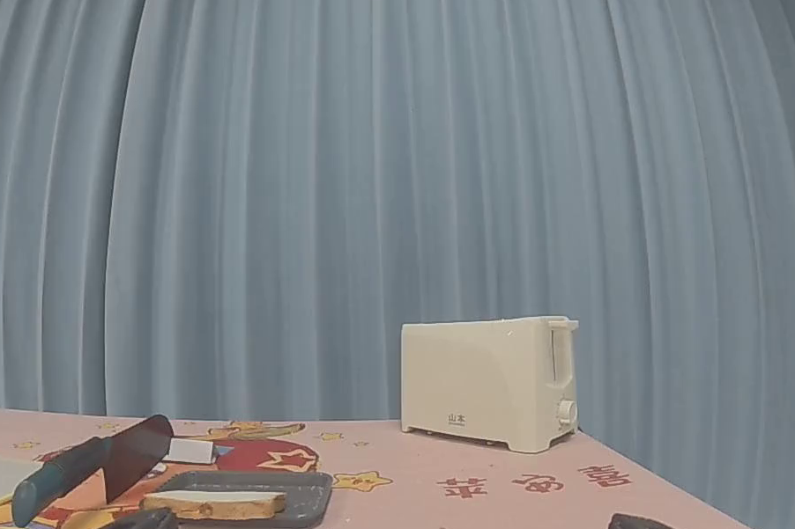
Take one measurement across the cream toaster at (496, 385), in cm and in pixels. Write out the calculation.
Real size: about 23.5 cm
Edges: (401, 385), (575, 385)
Apparent size = 575 - 401 = 174 px
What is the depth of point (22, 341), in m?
1.22
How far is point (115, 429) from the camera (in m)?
0.64
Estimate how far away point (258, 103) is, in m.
1.27
